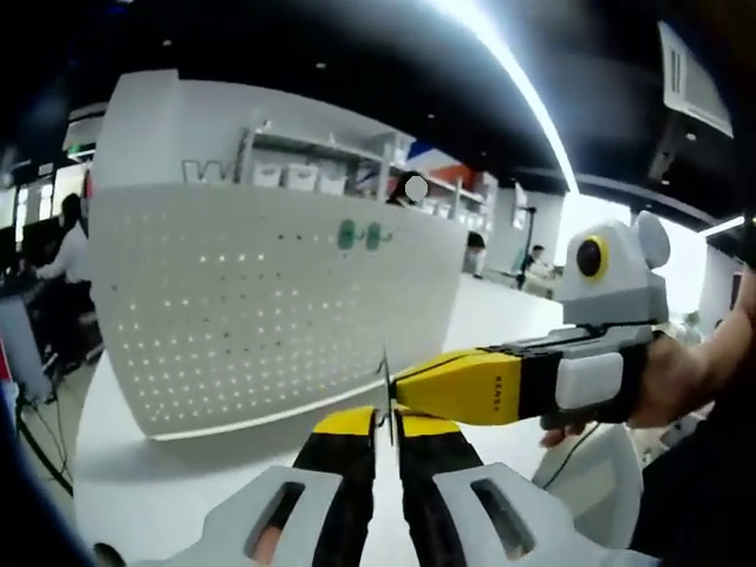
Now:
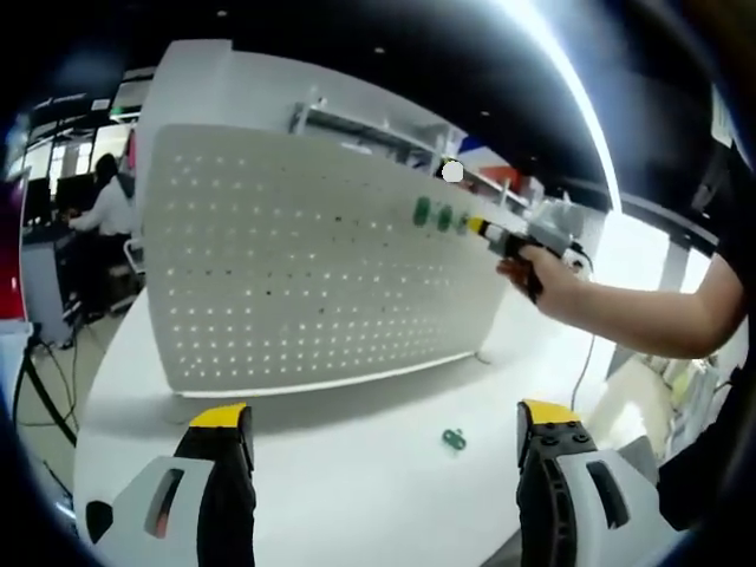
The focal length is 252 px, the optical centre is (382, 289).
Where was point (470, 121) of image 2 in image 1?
[417, 125]
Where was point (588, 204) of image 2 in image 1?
[544, 190]
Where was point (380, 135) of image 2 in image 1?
[328, 151]
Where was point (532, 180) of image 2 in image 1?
[484, 175]
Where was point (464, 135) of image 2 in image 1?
[412, 140]
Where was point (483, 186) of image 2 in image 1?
[436, 188]
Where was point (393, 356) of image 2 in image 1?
[357, 375]
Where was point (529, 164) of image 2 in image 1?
[480, 160]
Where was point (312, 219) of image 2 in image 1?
[252, 260]
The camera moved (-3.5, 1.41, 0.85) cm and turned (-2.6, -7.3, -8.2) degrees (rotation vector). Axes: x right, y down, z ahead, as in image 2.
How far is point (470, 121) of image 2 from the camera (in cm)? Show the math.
In image 1: (417, 125)
Lens distortion: too large to triangulate
Depth by eye ~ 288.8 cm
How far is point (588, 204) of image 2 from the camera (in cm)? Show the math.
In image 1: (544, 190)
Lens distortion: too large to triangulate
Depth by eye ~ 402.9 cm
